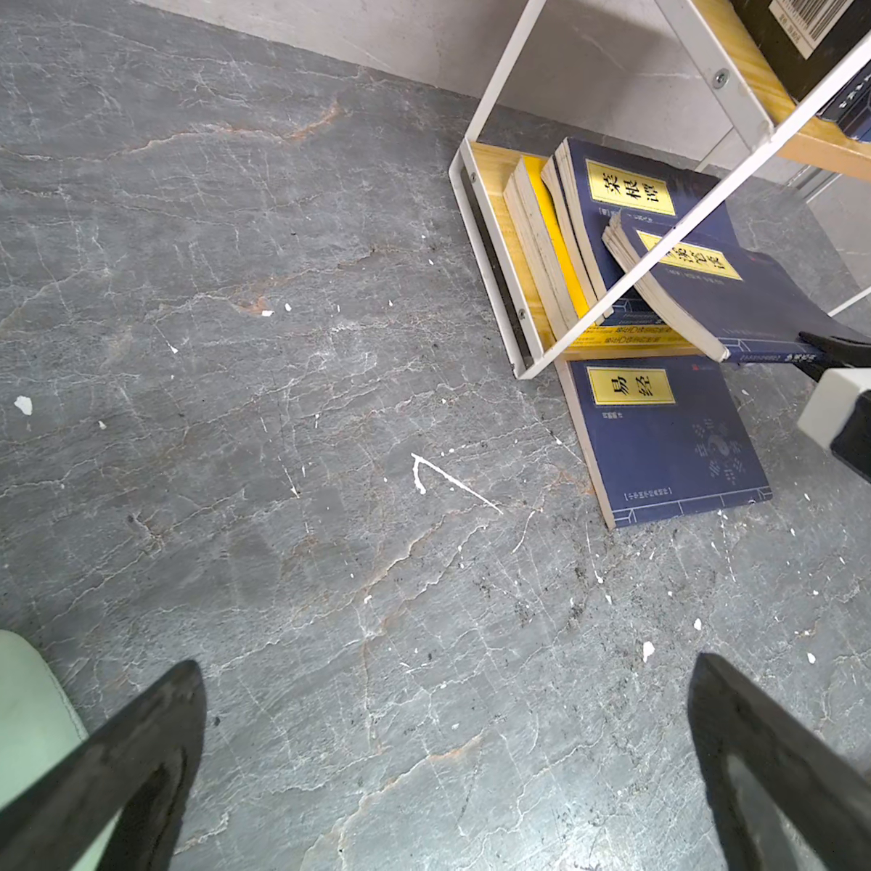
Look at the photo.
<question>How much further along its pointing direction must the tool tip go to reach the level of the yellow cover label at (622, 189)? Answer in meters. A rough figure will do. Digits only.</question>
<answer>0.34</answer>
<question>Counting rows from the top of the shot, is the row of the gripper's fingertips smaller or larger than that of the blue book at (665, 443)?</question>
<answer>larger</answer>
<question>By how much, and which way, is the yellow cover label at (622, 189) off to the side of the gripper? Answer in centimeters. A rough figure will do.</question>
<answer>13 to the right</answer>
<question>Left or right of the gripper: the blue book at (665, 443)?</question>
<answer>right</answer>
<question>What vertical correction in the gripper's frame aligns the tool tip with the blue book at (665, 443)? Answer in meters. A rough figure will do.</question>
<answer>0.11 down</answer>
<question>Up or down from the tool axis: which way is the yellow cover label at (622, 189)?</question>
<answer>up</answer>
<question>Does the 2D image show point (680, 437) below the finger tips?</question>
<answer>no</answer>
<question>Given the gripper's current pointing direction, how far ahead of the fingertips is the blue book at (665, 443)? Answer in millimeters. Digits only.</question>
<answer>282</answer>
